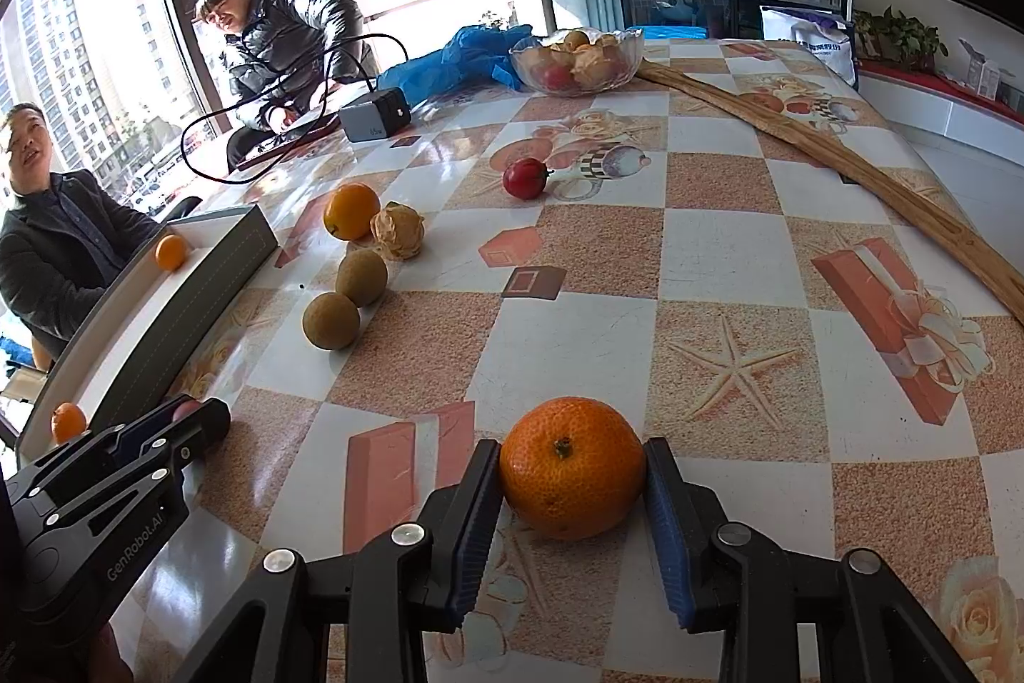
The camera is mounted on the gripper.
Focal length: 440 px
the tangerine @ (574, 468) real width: 4 cm
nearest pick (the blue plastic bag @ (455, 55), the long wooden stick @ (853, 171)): the long wooden stick
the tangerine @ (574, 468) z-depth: 10 cm
